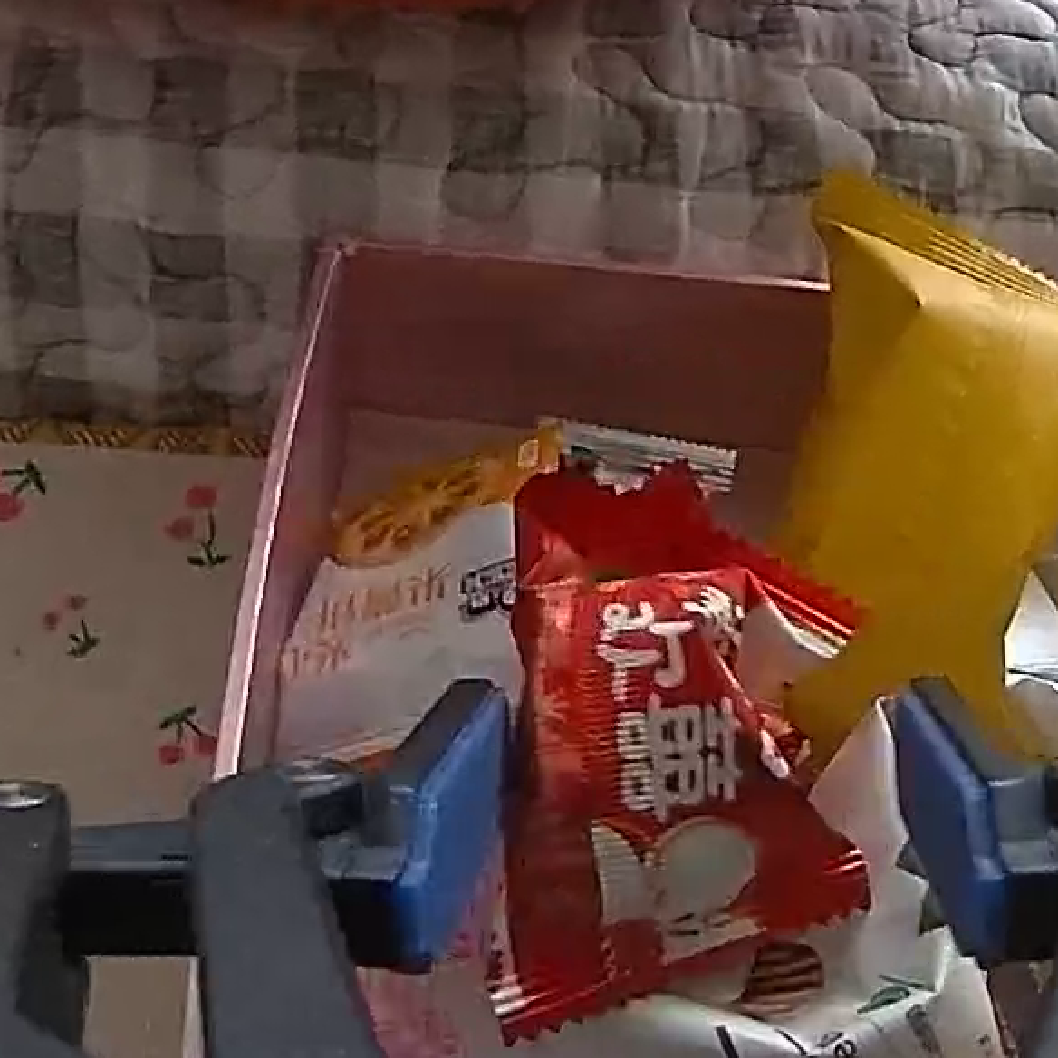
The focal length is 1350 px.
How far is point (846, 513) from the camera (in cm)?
22.0
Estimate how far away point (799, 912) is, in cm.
16.0
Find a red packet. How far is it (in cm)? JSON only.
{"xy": [667, 843], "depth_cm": 15.3}
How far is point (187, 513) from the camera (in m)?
0.252
